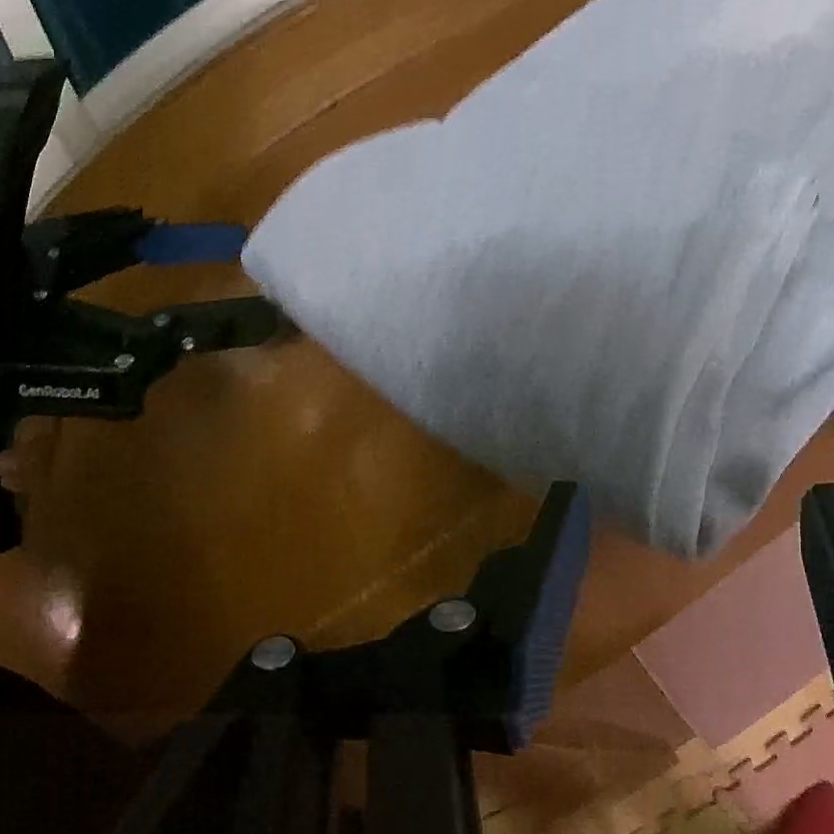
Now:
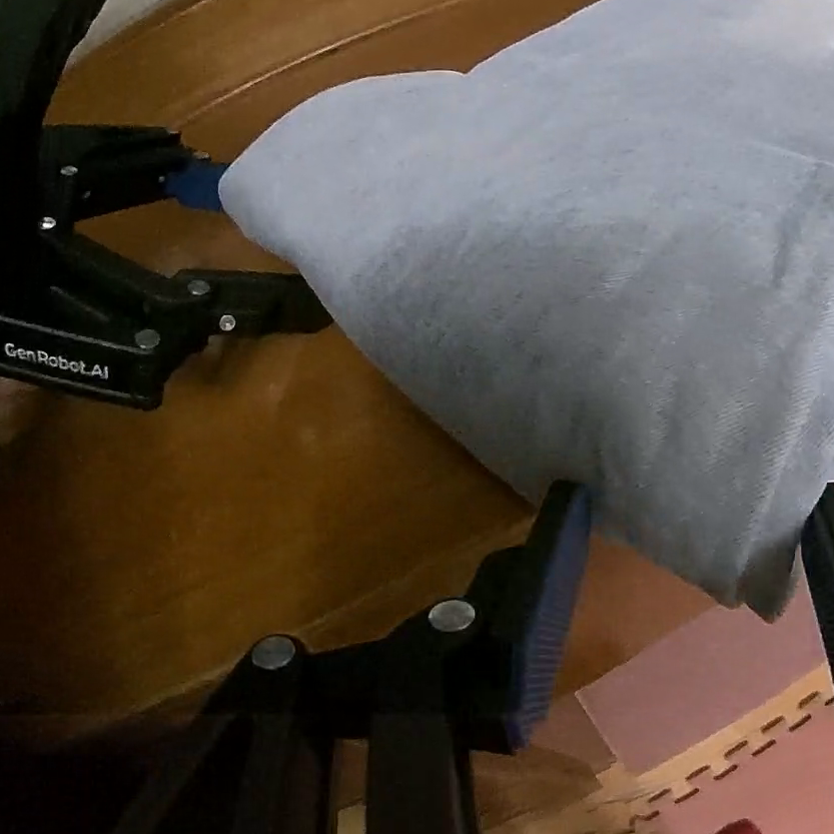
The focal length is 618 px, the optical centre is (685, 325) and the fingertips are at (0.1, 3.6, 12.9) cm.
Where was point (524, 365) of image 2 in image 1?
[483, 385]
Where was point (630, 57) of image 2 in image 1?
[588, 77]
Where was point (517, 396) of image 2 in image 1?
[480, 412]
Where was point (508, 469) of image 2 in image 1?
[495, 468]
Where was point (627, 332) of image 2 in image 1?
[555, 344]
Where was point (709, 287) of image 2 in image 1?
[625, 295]
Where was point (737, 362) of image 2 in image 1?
[647, 358]
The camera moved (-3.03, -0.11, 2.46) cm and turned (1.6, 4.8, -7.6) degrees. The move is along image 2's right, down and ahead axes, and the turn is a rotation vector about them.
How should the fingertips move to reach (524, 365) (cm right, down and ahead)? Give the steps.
In image 1: (483, 385)
Lens distortion: small
With the camera's turn undone = (483, 385) rotated by (-1.6, -4.8, 7.6) degrees = (416, 373)
Shift in x = 416 − 524 = -108 px
Pixels from centre = 416 − 685 = -269 px
Depth = (focal length × move right − pixels from centre × move ahead) / shift = (618 × (-3.03) − (-269) × 2.46) / (-108) = (-1872.54 − (-661.74)) / (-108) = -1210.8 / (-108) = 11.2 cm
Right of the camera = (x − centre x) × depth / focal length = (524 − 685) × 11.2 / 618 = -2.9 cm
Down from the camera = (y − centre y) × depth / focal length = (365 − 325) × 11.2 / 618 = 0.7 cm
From the fingertips = (right, down, depth) − fingertips = (-2.9, 0.7, 11.2) − (0.1, 3.6, 12.9) = (-3.0, -2.9, -1.7) cm
Between the fingers? no
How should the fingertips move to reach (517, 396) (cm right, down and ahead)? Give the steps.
In image 1: (480, 412)
Lens distortion: small
With the camera's turn undone = (480, 412) rotated by (-1.6, -4.8, 7.6) degrees = (409, 400)
Shift in x = 409 − 517 = -108 px
Pixels from centre = 409 − 685 = -276 px
Depth = (focal length × move right − pixels from centre × move ahead) / shift = (618 × (-3.03) − (-276) × 2.46) / (-108) = (-1872.54 − (-678.96)) / (-108) = -1193.58 / (-108) = 11.1 cm
Right of the camera = (x − centre x) × depth / focal length = (517 − 685) × 11.1 / 618 = -3.0 cm
Down from the camera = (y − centre y) × depth / focal length = (396 − 325) × 11.1 / 618 = 1.3 cm
From the fingertips = (right, down, depth) − fingertips = (-3.0, 1.3, 11.1) − (0.1, 3.6, 12.9) = (-3.1, -2.3, -1.8) cm
Between the fingers? no
